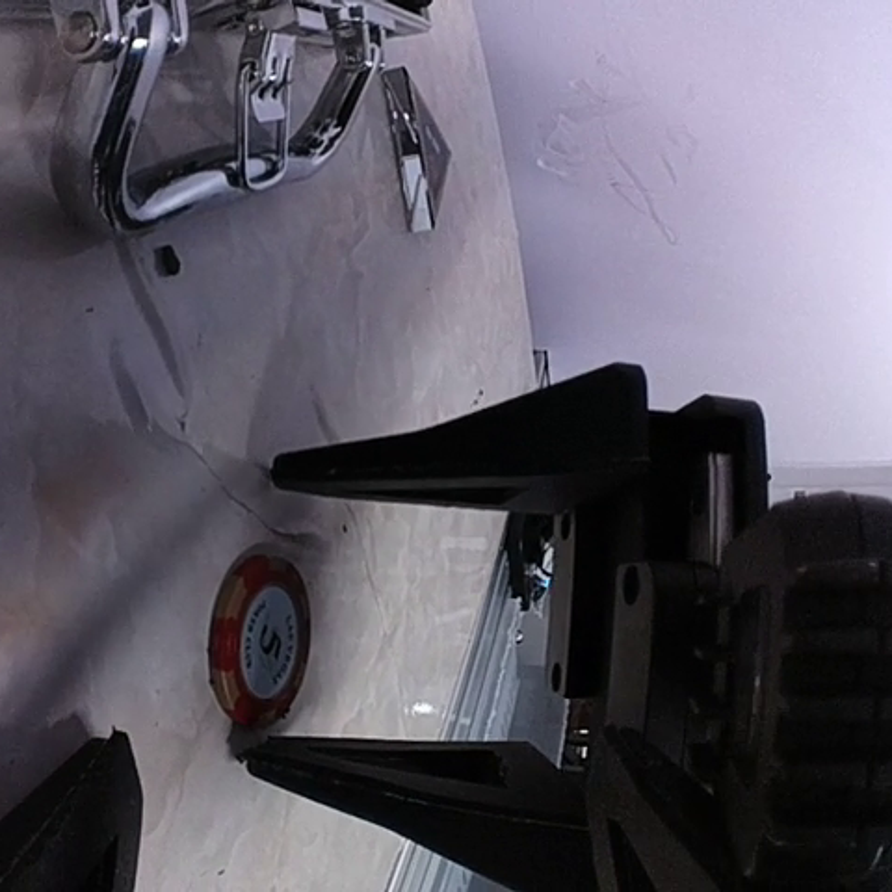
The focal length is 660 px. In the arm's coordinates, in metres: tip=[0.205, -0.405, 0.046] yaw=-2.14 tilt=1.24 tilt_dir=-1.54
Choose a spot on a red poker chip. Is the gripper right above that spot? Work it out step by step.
Red poker chip: at (259, 649)
Going straight down, the gripper lands at: (159, 736)
Error right in the picture ≈ 0.032 m
Error up in the picture ≈ 0.012 m
Picture right, in the arm's axes = (cos(yaw), sin(yaw)) = (cos(-2.14), sin(-2.14)) = (-0.539, -0.842)
Picture up, in the arm's axes = (-sin(yaw), cos(yaw)) = (0.842, -0.539)
Move = error right × picture right + error up × picture up = 0.032 × (-0.539, -0.842) + 0.012 × (0.842, -0.539) = (-0.007, -0.033) m
Goal = tip + move = (0.205, -0.405) + (-0.007, -0.033) = (0.198, -0.438) m
Length of the move = √((-0.007)² + (-0.033)²) = 0.034 m
Lined up (within 0.02 m)? 0.034 ≥ 0.02, so no
